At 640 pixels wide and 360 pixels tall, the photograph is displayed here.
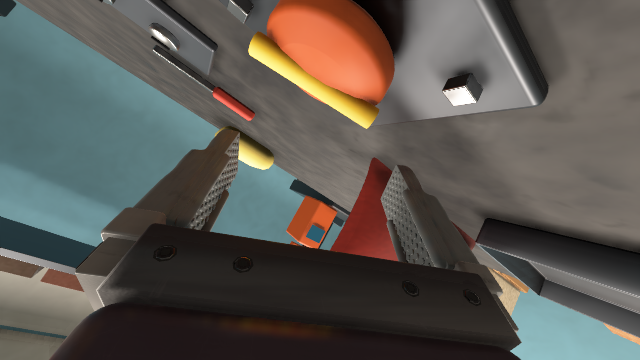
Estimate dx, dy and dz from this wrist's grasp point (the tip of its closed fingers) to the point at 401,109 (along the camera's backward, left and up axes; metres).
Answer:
(-0.007, -0.056, 0.039)

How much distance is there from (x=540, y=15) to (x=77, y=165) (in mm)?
4591

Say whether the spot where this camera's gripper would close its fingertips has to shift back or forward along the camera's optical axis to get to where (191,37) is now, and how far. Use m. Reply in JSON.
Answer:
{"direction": "forward", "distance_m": 0.079}

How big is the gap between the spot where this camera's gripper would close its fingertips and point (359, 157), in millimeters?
191

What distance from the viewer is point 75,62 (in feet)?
10.30

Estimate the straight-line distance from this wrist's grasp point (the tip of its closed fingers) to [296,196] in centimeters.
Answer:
467.2

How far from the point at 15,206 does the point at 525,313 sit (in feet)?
21.18

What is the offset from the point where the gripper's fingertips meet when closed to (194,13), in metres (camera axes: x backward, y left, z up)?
(-0.056, 0.105, 0.135)

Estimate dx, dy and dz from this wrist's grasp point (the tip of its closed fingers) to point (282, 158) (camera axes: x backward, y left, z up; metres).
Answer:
(-0.543, 0.104, 0.054)

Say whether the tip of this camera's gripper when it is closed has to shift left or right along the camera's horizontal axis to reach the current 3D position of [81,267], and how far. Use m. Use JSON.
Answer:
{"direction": "left", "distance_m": 0.056}

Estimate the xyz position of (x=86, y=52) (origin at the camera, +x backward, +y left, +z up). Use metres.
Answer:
(-3.176, 3.034, 1.657)

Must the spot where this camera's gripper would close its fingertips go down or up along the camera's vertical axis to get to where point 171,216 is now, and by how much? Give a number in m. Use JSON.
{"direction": "down", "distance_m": 0.019}

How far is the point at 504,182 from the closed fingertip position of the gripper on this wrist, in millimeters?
162

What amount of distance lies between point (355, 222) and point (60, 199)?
4542 mm

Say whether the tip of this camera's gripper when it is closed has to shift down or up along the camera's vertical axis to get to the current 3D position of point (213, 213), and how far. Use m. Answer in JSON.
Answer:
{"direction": "down", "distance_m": 0.023}

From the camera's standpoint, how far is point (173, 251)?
0.06 metres

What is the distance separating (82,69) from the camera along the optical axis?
10.422 feet

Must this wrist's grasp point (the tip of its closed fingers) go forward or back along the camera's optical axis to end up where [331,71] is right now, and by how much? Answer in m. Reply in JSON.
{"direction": "back", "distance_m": 0.043}

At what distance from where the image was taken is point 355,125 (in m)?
0.25

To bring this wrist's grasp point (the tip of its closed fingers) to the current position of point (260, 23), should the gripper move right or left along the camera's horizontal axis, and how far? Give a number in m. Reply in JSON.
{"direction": "left", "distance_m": 0.035}
